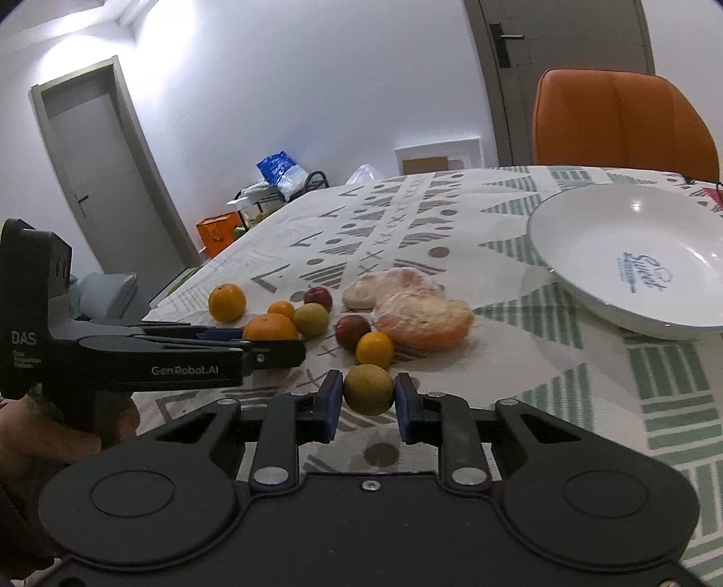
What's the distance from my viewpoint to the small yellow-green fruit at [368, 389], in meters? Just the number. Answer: 0.12
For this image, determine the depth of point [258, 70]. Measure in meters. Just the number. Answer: 1.61
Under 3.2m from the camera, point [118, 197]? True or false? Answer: true
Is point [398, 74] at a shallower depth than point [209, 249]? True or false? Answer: true
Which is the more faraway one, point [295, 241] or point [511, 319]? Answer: point [295, 241]
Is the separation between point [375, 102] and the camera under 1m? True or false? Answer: false
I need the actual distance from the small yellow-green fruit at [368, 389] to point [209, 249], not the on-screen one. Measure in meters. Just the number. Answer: 2.81
